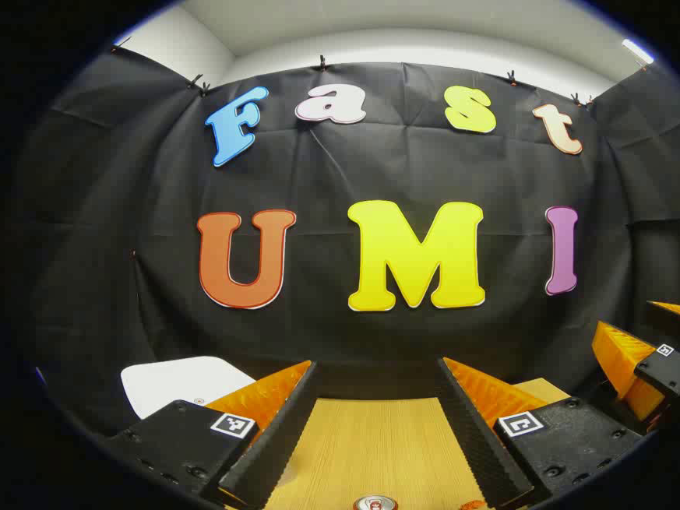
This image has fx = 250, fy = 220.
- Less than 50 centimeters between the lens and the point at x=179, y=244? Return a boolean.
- false
